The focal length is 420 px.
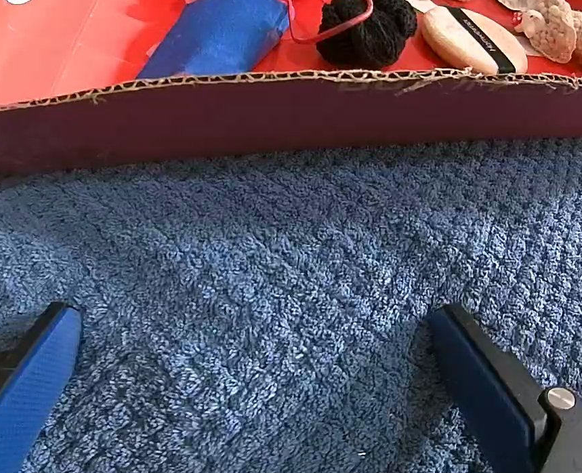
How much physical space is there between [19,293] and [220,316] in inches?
2.33

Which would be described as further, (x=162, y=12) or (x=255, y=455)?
(x=162, y=12)

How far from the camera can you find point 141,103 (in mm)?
96

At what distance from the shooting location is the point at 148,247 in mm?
113

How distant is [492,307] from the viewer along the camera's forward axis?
110 millimetres

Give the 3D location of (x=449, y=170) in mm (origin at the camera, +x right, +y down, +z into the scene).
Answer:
(55, -21, 135)

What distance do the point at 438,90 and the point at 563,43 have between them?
5.23 inches

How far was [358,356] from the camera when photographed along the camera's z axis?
102 mm

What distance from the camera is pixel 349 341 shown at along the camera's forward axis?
104mm

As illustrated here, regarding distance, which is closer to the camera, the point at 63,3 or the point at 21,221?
the point at 21,221

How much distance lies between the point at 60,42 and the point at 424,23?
15.9 centimetres

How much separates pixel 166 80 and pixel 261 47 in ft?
0.240

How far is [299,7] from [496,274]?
150 millimetres

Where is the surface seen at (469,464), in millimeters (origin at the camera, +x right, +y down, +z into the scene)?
(45, 58, 87)

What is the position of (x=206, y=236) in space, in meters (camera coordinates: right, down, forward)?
(-0.024, 0.000, 0.116)

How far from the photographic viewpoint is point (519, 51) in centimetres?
16.2

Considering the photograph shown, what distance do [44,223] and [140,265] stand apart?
3.7cm

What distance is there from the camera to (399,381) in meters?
0.099

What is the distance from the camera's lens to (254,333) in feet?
0.339

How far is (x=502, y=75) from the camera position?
0.099 metres

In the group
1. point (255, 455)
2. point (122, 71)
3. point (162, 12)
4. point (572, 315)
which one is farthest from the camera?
point (162, 12)

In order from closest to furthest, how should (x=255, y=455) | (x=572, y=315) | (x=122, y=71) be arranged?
(x=255, y=455) → (x=572, y=315) → (x=122, y=71)

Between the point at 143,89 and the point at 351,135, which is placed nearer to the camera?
the point at 143,89
